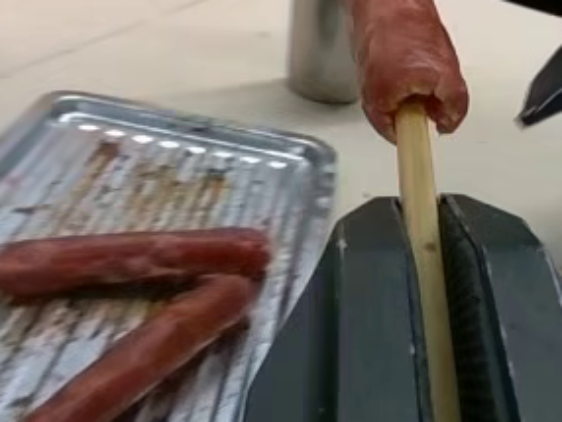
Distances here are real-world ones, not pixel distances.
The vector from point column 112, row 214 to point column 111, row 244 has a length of 4.9 cm.
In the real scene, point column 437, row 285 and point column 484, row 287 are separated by 1.3 cm, point to point.
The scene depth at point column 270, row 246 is 27.7 cm.
